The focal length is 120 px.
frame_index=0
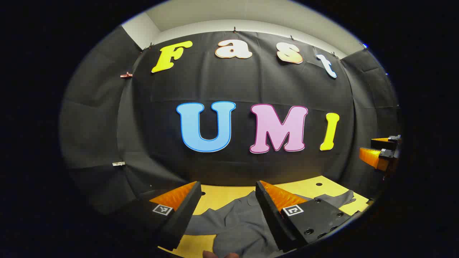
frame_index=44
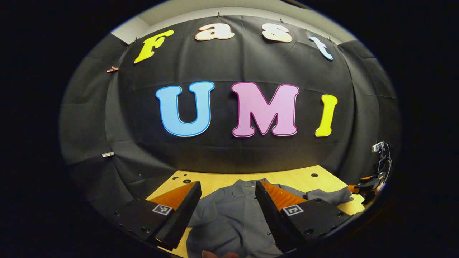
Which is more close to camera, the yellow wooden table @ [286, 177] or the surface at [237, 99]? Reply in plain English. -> The surface at [237, 99] sits closer.
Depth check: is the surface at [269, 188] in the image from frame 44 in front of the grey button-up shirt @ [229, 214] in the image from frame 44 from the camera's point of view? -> yep
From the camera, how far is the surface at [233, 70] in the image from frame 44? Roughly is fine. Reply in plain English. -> About 500 millimetres.
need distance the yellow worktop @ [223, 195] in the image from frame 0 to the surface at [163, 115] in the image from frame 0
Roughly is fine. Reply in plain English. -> About 673 millimetres, straight-line.
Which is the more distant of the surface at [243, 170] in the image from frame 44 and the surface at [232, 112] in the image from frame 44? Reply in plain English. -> It's the surface at [243, 170] in the image from frame 44.
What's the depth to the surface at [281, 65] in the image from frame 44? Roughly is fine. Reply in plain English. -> Maybe 472 millimetres.
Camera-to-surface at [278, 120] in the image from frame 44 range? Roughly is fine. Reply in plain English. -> Looks like 561 millimetres.
